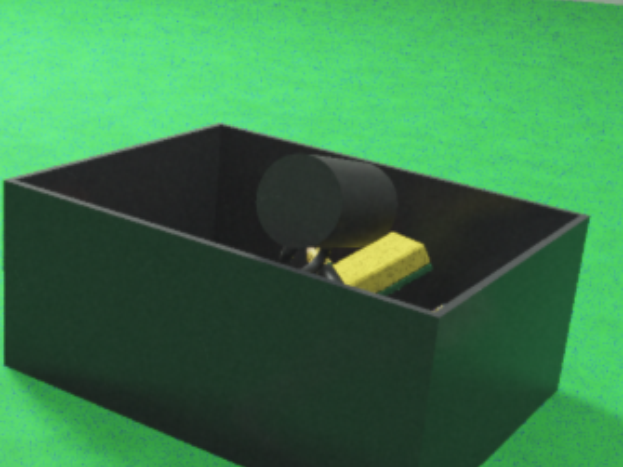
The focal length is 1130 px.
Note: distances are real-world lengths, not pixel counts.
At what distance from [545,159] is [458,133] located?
178 mm

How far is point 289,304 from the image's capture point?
801 mm

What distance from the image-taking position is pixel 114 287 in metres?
0.889

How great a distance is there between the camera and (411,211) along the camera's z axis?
106.8 centimetres

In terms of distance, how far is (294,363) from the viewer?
0.811m

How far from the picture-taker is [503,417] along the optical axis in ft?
2.999

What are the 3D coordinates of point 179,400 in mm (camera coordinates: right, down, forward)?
(-103, 131, 881)

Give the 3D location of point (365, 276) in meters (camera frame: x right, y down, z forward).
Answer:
(0.044, 0.035, 0.928)

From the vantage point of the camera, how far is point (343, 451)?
2.646ft

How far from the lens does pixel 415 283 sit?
108.5 cm

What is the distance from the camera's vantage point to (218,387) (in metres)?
0.856

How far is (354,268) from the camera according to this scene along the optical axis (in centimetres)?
95.1

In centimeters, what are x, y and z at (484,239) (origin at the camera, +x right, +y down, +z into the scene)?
(15.8, 0.5, 103.5)
